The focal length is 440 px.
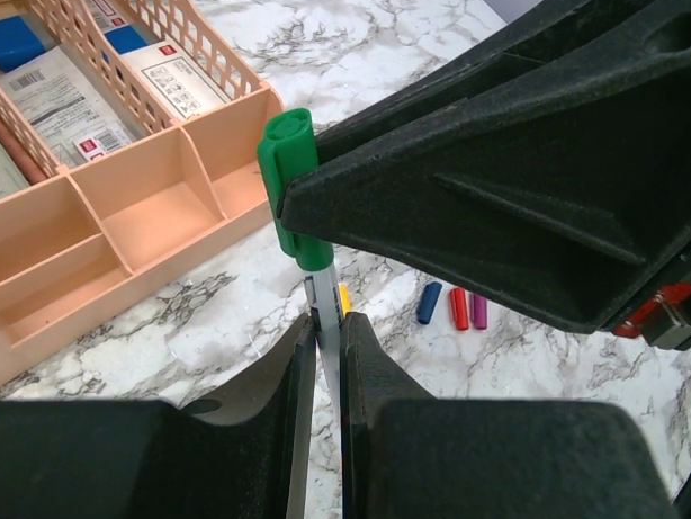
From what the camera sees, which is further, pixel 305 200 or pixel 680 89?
pixel 305 200

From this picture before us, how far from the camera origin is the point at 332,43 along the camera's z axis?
53.4 centimetres

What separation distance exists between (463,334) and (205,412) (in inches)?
14.05

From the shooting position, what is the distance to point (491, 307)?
420 millimetres

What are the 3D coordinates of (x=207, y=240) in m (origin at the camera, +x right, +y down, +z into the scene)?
(-0.106, -0.015, 0.341)

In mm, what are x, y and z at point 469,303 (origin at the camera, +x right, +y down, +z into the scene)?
(118, 42, 415)

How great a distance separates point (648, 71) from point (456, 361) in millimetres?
342

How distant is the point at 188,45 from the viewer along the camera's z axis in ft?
1.357

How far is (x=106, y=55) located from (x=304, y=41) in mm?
243

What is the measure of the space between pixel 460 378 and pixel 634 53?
34.0cm

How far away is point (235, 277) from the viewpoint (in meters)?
0.368

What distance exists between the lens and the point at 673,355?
45.2cm

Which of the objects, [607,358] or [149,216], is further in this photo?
[607,358]

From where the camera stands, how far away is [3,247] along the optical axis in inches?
11.23

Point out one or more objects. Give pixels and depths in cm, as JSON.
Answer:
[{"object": "held pen", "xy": [323, 298], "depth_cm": 12.6}]

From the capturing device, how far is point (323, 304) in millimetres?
128

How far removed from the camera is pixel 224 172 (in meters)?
0.402
